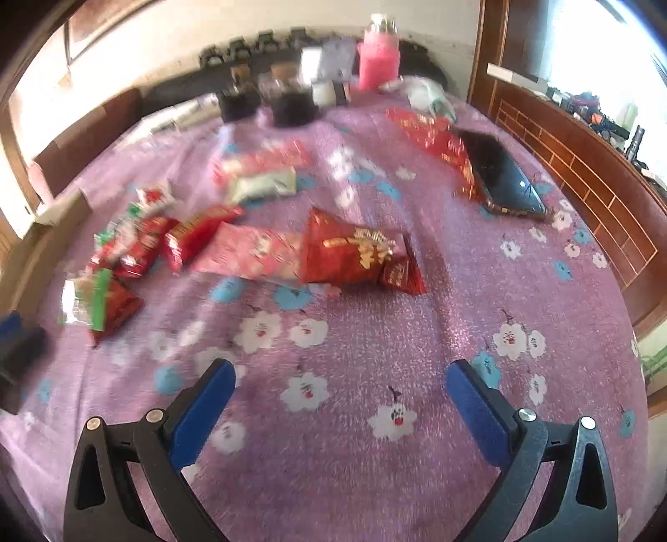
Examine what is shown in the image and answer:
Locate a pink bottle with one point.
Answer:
[376, 58]

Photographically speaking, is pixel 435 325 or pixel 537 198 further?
pixel 537 198

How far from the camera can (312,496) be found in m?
0.09

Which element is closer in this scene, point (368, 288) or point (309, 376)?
point (309, 376)

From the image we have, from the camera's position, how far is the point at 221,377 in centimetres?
9.5

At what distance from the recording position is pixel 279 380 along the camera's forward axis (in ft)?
0.39

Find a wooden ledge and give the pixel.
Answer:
(584, 166)

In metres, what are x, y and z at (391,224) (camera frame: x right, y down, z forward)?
(0.037, -0.045, 0.178)

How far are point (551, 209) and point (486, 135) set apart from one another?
0.14 m

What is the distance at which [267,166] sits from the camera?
0.690 feet

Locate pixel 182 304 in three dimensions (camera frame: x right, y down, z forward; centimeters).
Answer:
(-10.2, 1.1, 14.4)

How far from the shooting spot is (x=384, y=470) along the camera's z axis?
9.5 cm

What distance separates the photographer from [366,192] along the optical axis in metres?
0.20

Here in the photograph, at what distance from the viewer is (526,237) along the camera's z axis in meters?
0.18

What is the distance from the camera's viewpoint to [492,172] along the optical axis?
0.699ft

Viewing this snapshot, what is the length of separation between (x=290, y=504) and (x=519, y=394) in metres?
0.13

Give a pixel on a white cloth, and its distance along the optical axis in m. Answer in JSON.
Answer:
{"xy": [425, 91], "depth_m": 0.298}

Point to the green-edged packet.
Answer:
(97, 303)

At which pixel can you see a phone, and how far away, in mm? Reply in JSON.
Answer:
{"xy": [505, 175], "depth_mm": 212}

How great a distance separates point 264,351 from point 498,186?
0.809 feet

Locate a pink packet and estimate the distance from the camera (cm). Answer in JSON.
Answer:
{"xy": [249, 254], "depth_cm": 14.4}

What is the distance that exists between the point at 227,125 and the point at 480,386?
443 millimetres

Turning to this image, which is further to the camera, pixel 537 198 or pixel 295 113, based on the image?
pixel 295 113
